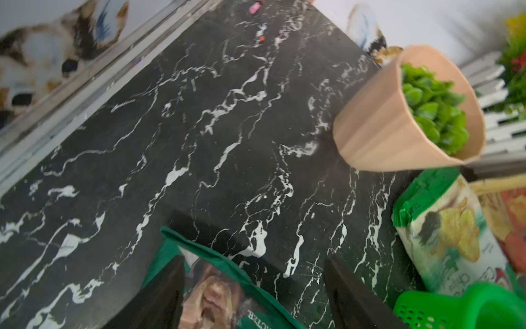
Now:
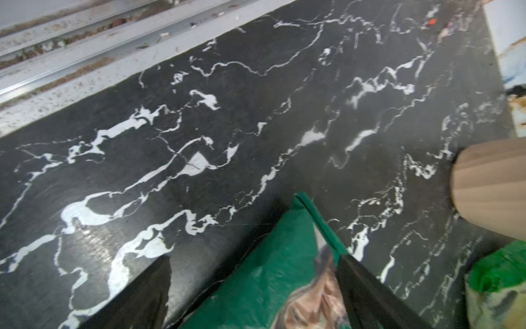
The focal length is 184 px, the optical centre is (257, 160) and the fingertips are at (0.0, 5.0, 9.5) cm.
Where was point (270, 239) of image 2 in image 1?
[147, 275]
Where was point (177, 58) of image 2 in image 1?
[29, 174]
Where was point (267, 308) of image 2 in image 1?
out of view
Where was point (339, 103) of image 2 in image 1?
[193, 137]
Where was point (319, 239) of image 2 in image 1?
[189, 257]
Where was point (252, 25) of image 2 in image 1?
[91, 119]
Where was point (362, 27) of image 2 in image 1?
[196, 73]
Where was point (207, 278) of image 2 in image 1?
out of view
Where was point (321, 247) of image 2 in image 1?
[193, 262]
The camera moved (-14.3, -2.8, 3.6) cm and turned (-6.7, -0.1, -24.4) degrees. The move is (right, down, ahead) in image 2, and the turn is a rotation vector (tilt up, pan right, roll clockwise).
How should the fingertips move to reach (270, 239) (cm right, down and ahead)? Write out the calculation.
Match in image 1: (147, 275)
Lens distortion: small
Without the rotation = (147, 275) rotated by (6.7, 0.1, 24.4) degrees = (121, 196)
Disparity in x = 121 - 270 = -149 px
Pixels from centre = 121 - 257 = -136 px
Depth = (focal length · move right - pixels from centre · move ahead) / disparity = (184 · (-14.3) - (-136) · 3.6) / (-149) = (-2631.2 - (-489.6)) / (-149) = -2141.6 / (-149) = 14.4 cm
Right of the camera ≈ 1.0 cm
Down from the camera ≈ 5.8 cm
Offset = (right, down, depth) - fingertips = (1.0, 5.8, 14.4) - (0.0, 5.0, 9.5) = (1.0, 0.8, 4.9) cm
Would closing now pinch that exact spot? no
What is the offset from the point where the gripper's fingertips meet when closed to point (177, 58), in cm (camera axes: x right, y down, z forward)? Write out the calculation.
Match in image 1: (29, 174)
Lens distortion: small
Without the rotation = (29, 174) rotated by (6.7, 0.1, 24.4) degrees = (43, 55)
Disparity in x = 43 - 177 = -134 px
Pixels from centre = 43 - 257 = -214 px
Depth = (focal length · move right - pixels from centre · move ahead) / disparity = (184 · (-14.3) - (-214) · 3.6) / (-134) = (-2631.2 - (-770.4)) / (-134) = -1860.8 / (-134) = 13.9 cm
Right of the camera ≈ -6.1 cm
Down from the camera ≈ -7.2 cm
Offset = (right, down, depth) - fingertips = (-6.1, -7.2, 13.9) - (0.0, 5.0, 9.5) = (-6.1, -12.2, 4.4) cm
Would closing now pinch that exact spot? no
